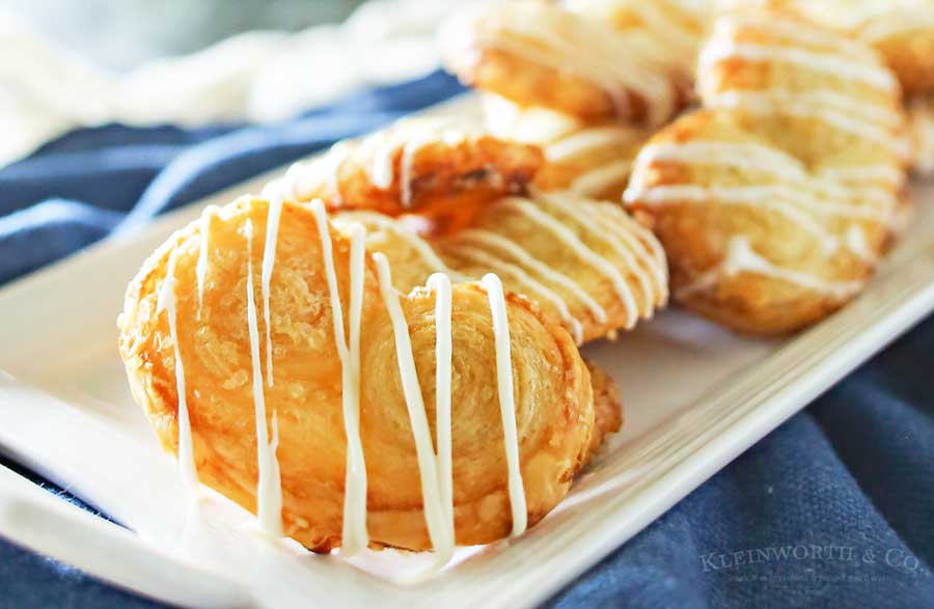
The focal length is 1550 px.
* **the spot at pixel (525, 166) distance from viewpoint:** 32 cm.
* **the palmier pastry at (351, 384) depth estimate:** 26 cm.
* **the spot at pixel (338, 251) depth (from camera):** 27 cm.
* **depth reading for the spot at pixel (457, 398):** 26 cm.
